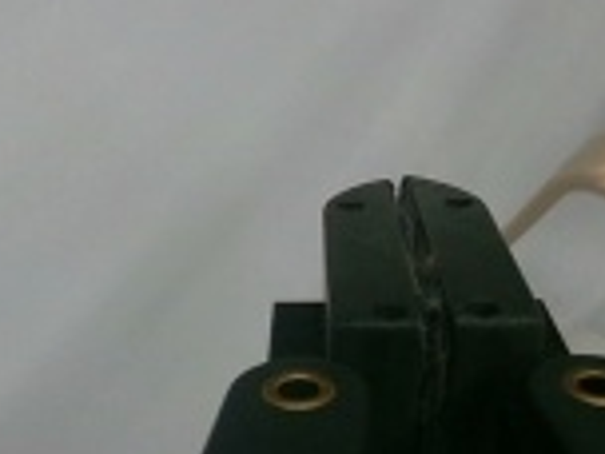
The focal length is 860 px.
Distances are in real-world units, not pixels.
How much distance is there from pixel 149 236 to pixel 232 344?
40 millimetres

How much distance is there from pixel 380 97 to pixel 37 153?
11.1 centimetres

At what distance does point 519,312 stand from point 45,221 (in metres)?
0.187

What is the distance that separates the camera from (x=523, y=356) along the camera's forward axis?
3.26 inches

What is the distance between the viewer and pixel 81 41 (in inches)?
11.01

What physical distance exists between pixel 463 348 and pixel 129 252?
6.91 inches

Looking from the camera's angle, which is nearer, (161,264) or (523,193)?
(161,264)

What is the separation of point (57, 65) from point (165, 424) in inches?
4.74

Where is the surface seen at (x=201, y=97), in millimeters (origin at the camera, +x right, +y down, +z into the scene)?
(-32, -41, 277)

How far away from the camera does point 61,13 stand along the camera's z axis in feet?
0.931

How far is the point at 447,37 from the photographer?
1.012ft

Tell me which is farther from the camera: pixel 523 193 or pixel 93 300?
pixel 523 193

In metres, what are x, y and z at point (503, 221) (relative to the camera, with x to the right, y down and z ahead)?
(0.065, -0.002, 0.275)

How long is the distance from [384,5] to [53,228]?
14.3 centimetres

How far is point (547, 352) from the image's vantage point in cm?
8.4

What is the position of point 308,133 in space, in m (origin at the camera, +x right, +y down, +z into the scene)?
(0.002, -0.030, 0.278)

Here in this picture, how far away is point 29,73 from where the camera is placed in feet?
0.887

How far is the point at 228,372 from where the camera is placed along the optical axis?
0.233 m

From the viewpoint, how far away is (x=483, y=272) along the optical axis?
0.303 ft

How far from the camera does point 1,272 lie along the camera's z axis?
0.774 ft
